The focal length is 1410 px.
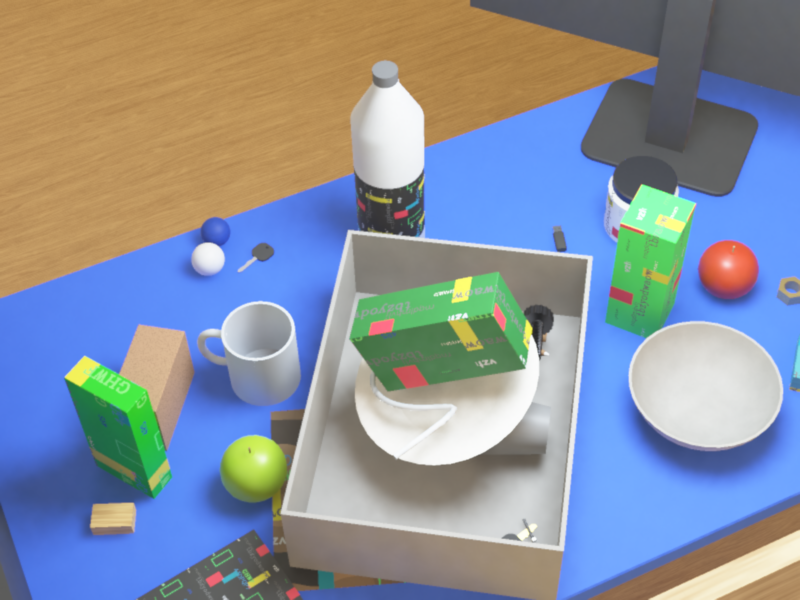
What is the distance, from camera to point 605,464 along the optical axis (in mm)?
1658

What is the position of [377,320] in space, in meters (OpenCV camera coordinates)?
(-0.025, 0.023, 1.562)

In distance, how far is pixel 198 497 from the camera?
164.3 centimetres

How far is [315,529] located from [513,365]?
0.280m

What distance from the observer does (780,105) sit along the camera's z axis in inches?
79.39

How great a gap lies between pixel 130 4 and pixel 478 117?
0.928m

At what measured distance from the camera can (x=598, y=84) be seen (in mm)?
3221

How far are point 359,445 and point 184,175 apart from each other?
1.527m

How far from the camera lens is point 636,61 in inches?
128.55

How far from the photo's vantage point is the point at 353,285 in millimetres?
1792

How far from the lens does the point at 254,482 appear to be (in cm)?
158.7

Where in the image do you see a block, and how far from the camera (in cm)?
[113,518], 160.7 cm

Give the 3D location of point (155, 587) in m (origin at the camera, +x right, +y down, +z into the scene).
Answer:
(-0.271, 0.319, 1.560)

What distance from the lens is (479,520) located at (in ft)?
5.290

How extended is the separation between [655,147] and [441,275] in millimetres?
403

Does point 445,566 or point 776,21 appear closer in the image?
point 445,566

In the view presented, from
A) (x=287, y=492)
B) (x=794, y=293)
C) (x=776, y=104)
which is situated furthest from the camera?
(x=776, y=104)
